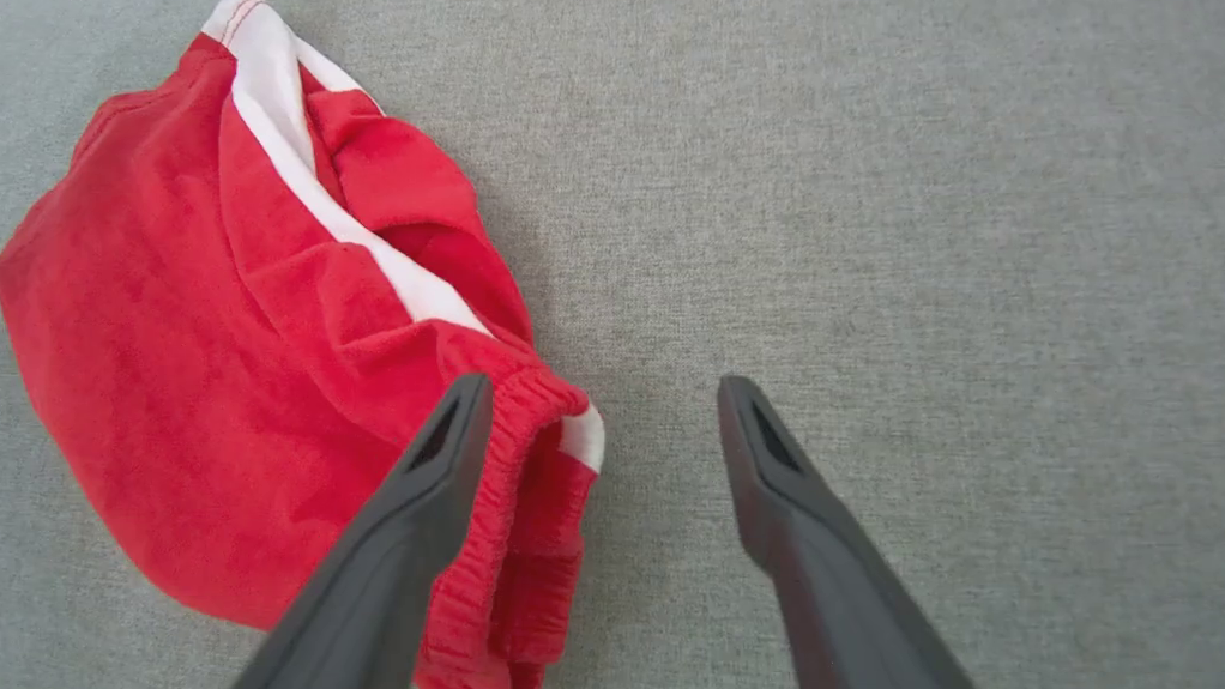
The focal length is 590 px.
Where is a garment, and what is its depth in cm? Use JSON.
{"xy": [235, 366], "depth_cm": 20.4}
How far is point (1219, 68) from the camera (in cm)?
20.3
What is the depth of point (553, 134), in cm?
23.3
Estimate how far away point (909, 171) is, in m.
0.202
